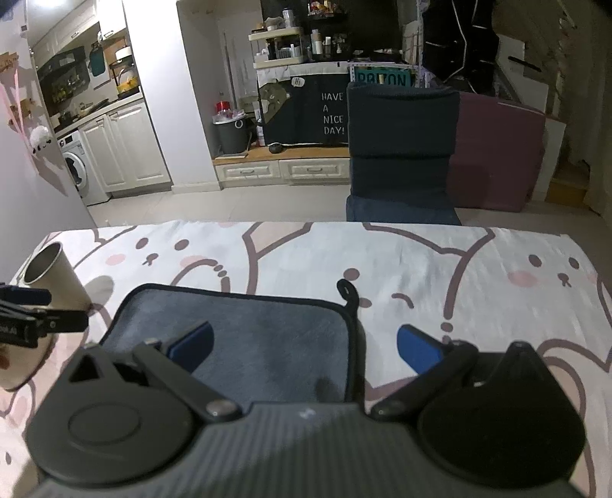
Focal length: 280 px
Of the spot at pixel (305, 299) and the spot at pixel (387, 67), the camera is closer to the spot at pixel (305, 299).
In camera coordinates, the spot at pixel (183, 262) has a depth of 383 mm.
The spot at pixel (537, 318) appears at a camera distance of 249 mm.
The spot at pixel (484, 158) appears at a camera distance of 1364 mm.
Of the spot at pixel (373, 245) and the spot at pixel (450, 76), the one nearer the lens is the spot at pixel (373, 245).
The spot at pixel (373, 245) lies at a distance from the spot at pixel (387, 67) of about 1529 mm.
